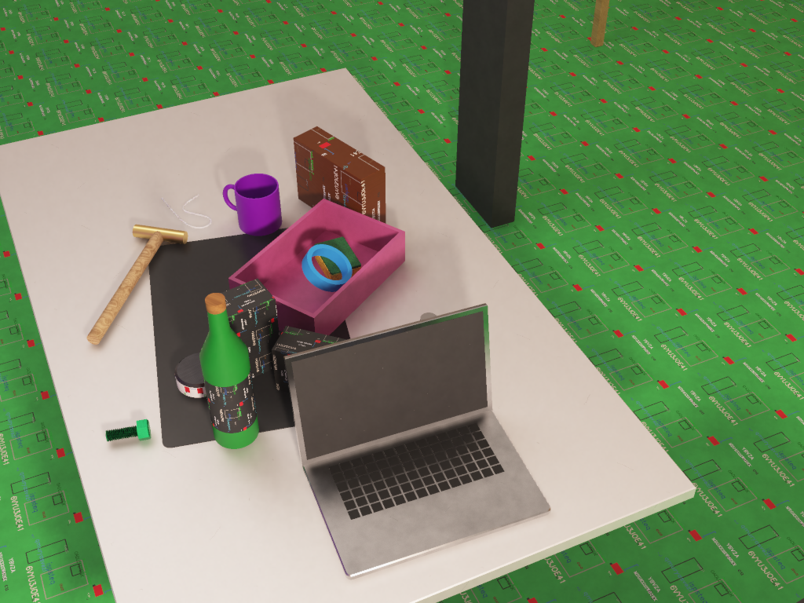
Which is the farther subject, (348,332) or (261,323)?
(348,332)

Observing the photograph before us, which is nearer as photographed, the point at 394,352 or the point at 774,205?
the point at 394,352

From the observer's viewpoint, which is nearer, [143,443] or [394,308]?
[143,443]

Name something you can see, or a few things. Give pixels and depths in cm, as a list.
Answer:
- bolt [131,432]: 172.3 cm
- mug [253,210]: 209.9 cm

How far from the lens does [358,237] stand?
211.1 centimetres

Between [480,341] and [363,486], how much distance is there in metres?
0.303

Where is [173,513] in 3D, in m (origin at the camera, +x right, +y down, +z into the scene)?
(-0.360, 0.334, 1.623)

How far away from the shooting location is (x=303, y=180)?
2.190 m

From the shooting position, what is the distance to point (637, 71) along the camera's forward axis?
3.875 meters

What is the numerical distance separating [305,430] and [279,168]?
85.7 cm

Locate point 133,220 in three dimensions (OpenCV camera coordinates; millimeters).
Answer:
(-569, -172, 2187)

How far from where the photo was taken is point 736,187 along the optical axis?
10.906 feet

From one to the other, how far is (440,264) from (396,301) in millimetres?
139

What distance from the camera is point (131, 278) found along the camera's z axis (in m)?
2.006

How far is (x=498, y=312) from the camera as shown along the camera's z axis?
1.971m

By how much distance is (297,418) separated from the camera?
1635 mm

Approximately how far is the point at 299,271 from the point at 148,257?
0.303 meters

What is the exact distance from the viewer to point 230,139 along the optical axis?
2.419 meters
